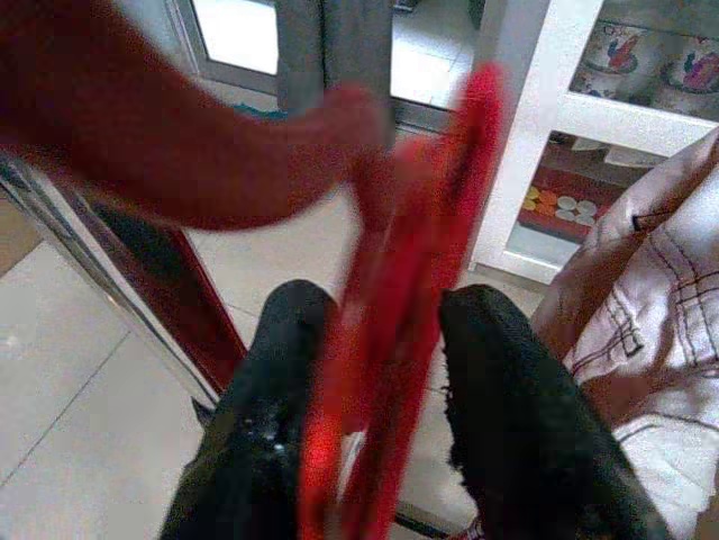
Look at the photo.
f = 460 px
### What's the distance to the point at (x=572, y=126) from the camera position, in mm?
663 millimeters

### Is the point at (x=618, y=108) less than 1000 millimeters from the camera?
yes

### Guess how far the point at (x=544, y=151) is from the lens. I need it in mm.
714 millimeters

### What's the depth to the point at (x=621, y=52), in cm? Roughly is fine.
69 centimeters

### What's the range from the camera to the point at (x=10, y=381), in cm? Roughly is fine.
88 centimeters

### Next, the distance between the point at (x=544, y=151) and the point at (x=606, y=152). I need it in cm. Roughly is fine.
12 centimeters

